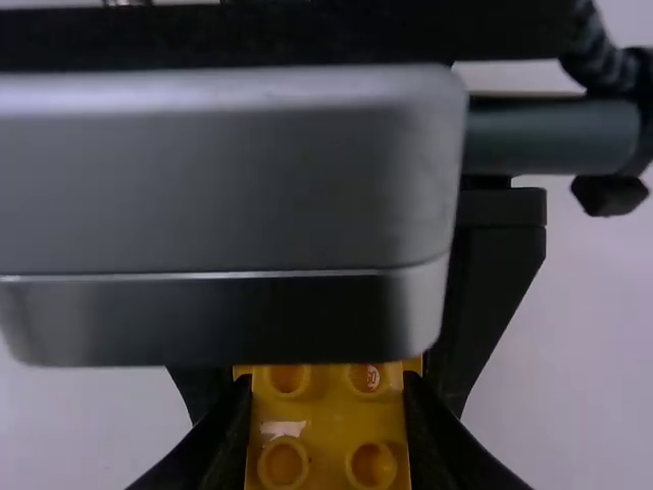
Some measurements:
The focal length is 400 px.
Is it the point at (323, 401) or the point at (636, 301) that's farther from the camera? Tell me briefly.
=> That's the point at (636, 301).
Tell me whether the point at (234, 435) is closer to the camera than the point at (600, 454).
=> Yep.
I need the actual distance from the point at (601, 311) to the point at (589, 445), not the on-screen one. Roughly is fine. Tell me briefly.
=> I get 5 centimeters.
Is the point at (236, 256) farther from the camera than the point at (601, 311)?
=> Nope.
